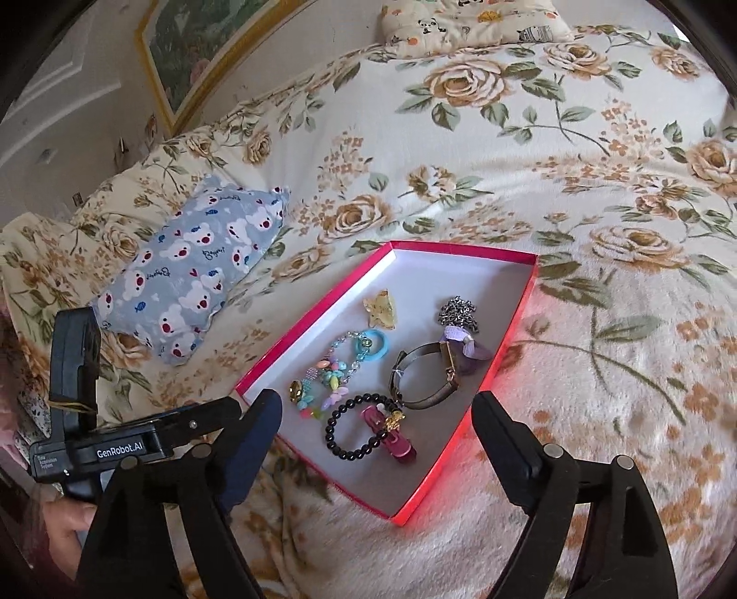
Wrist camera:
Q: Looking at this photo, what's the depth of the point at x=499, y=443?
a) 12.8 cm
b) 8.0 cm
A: b)
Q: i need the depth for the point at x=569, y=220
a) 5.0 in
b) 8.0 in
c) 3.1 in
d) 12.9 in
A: d)
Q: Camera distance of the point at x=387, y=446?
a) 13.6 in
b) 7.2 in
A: b)
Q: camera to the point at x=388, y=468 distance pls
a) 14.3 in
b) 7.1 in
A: b)
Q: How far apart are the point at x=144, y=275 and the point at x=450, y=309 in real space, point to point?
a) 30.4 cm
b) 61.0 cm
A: b)
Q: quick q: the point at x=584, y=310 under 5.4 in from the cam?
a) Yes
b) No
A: b)
